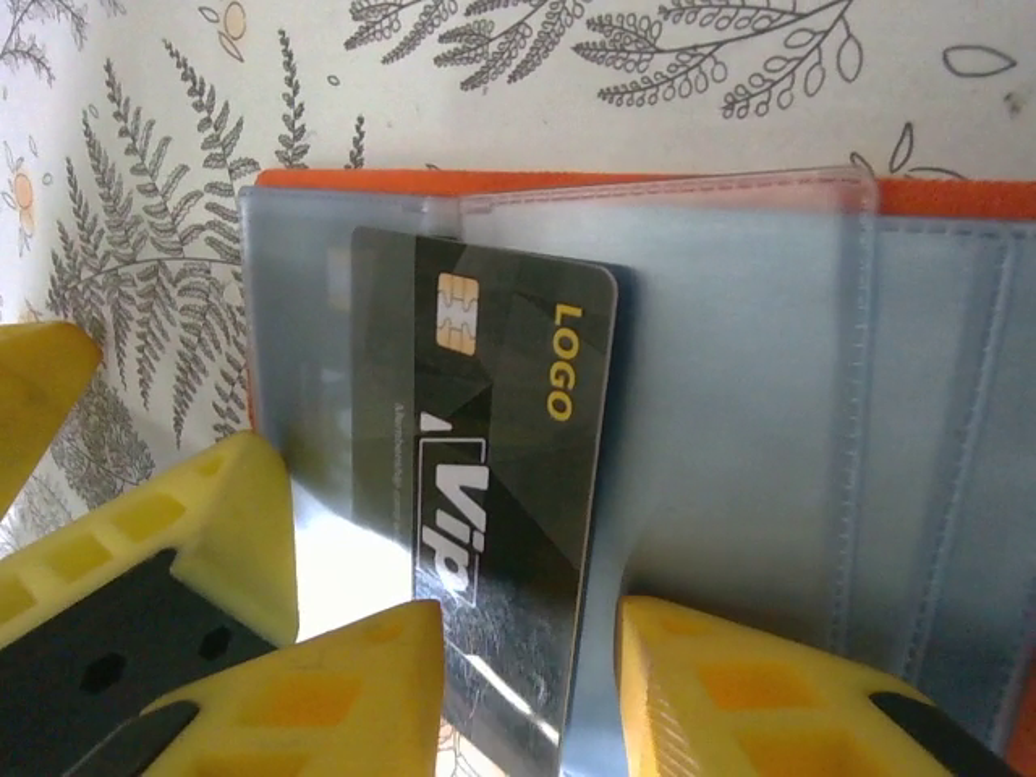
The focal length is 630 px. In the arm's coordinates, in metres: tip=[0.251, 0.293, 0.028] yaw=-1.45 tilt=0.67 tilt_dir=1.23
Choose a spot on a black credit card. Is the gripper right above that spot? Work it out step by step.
Black credit card: at (502, 486)
Going straight down, the gripper lands at: (550, 613)
Error right in the picture ≈ -0.008 m
Error up in the picture ≈ 0.020 m
Picture right, in the arm's axes = (cos(yaw), sin(yaw)) = (cos(-1.45), sin(-1.45)) = (0.121, -0.993)
Picture up, in the arm's axes = (-sin(yaw), cos(yaw)) = (0.993, 0.121)
Move = error right × picture right + error up × picture up = -0.008 × (0.121, -0.993) + 0.020 × (0.993, 0.121) = (0.019, 0.010) m
Target = tip + move = (0.251, 0.293) + (0.019, 0.010) = (0.270, 0.303) m
Length of the move = √(0.019² + 0.010²) = 0.021 m
Lined up (within 0.02 m)? 0.021 ≥ 0.02, so no
